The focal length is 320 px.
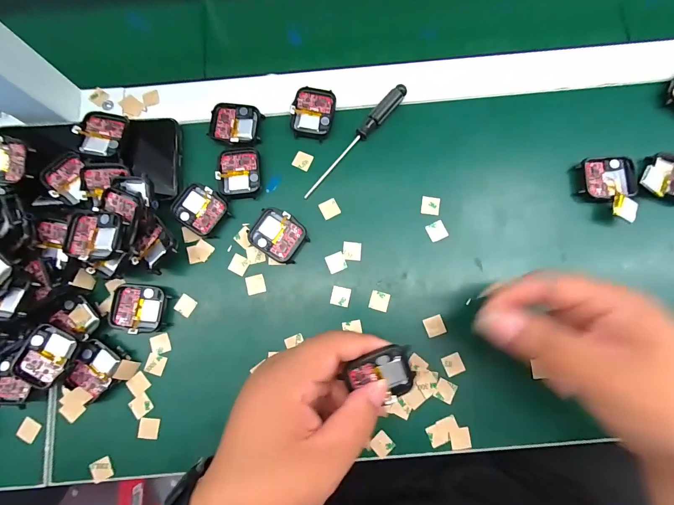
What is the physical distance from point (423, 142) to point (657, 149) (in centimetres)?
20.4

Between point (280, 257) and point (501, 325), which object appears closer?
point (501, 325)

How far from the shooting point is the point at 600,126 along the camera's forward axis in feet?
0.96

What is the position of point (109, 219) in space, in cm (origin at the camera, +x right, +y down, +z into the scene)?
(-17.4, -2.5, 24.8)

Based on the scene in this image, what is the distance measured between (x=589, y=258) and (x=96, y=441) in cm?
43.5

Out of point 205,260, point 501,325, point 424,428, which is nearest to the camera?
point 501,325

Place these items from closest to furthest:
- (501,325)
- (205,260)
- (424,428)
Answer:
(501,325) → (424,428) → (205,260)

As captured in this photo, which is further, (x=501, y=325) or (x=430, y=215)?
(x=430, y=215)

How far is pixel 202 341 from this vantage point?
273 millimetres

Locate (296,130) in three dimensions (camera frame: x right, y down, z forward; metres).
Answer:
(-0.037, -0.110, 0.293)

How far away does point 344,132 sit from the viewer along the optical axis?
29.4cm

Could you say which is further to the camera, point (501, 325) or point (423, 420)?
point (423, 420)

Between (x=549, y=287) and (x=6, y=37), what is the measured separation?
1.361ft

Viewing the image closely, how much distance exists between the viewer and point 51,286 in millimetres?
246

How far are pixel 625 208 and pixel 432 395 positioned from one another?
219mm

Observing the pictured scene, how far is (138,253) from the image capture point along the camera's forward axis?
26.5 cm

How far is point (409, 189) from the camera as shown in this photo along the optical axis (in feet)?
0.94

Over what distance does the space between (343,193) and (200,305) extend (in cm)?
15.7

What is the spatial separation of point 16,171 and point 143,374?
195mm

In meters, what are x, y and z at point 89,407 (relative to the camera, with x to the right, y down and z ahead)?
(-0.200, 0.126, 0.263)

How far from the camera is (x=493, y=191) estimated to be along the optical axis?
0.29 m

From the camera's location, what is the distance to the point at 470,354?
262 mm

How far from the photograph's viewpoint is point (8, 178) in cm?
26.5
